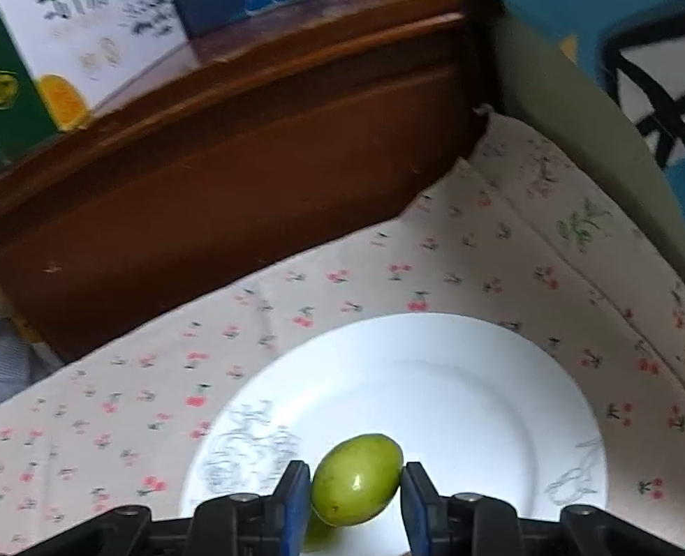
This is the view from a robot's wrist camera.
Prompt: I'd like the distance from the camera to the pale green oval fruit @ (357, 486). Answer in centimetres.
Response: 13.2 centimetres

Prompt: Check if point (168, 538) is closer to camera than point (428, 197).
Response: Yes

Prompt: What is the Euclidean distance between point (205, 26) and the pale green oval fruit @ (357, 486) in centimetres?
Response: 58.3 centimetres

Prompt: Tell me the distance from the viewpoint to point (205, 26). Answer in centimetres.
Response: 55.7 centimetres

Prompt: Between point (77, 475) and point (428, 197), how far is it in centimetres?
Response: 31.8 centimetres

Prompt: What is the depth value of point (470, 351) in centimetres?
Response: 27.0 centimetres

